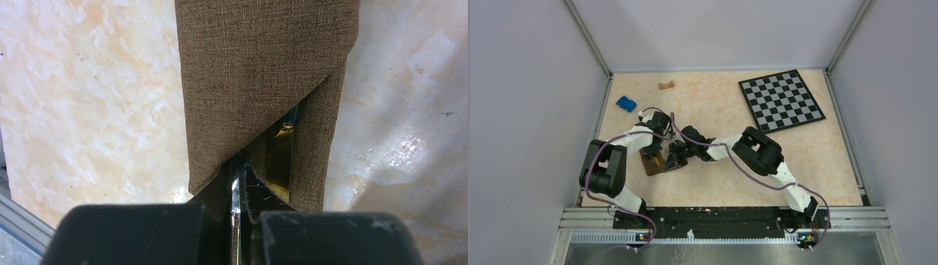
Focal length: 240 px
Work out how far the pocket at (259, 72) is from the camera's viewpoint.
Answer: 11.7cm
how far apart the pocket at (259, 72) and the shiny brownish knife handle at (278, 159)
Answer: 6.0cm
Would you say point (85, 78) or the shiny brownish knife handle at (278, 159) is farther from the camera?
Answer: point (85, 78)
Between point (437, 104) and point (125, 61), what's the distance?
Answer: 18.0cm
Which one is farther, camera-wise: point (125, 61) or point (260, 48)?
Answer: point (125, 61)
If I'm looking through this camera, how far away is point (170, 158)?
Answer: 17.9cm
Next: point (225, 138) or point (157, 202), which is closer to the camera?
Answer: point (225, 138)
